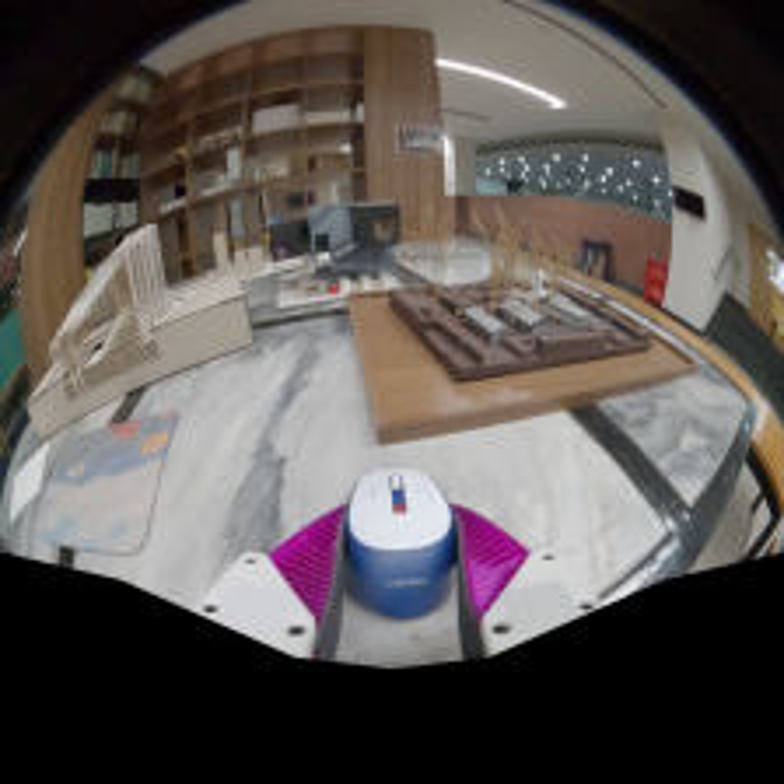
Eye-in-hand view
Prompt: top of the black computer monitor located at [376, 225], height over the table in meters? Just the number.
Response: 0.205

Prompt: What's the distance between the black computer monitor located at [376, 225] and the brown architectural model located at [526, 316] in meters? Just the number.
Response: 0.377

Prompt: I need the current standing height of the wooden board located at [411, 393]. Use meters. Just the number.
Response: 0.021

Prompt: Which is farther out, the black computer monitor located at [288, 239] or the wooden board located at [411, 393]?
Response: black computer monitor

